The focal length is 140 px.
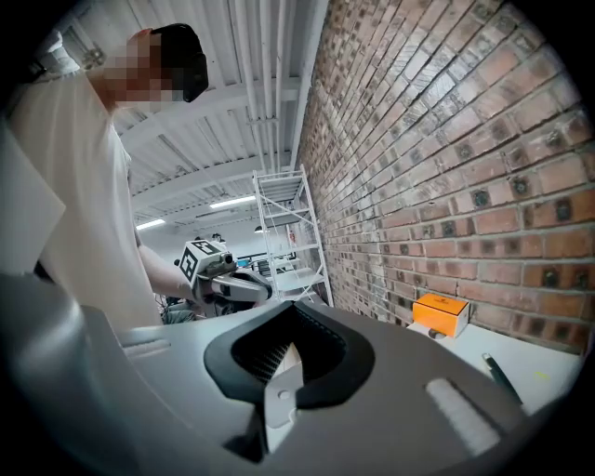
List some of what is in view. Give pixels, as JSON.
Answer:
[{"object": "white metal rack", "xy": [287, 232]}, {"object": "orange box", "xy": [441, 313]}]

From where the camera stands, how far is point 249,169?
1747mm
